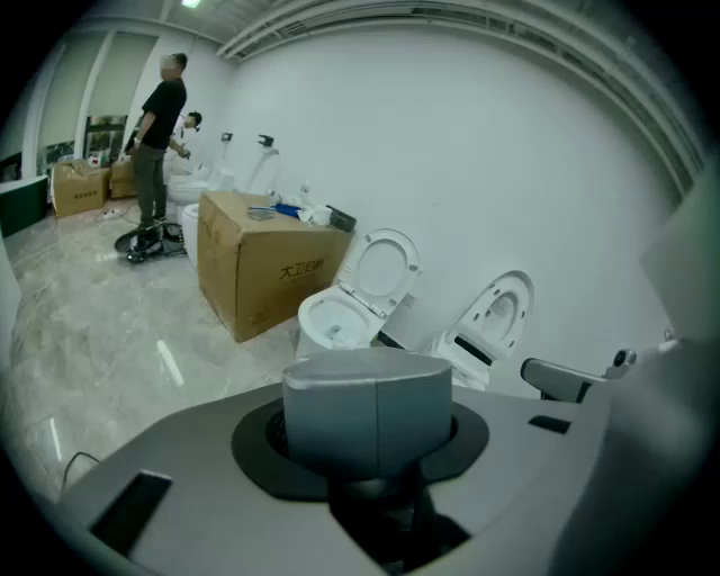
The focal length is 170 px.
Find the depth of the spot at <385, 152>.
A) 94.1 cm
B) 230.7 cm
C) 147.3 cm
A
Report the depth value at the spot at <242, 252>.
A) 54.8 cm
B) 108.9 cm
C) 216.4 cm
A
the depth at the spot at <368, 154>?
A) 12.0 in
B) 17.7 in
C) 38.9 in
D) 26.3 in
C
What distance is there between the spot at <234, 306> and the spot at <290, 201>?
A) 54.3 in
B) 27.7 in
B
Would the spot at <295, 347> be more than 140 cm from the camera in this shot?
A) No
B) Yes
A
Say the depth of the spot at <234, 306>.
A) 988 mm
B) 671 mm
B
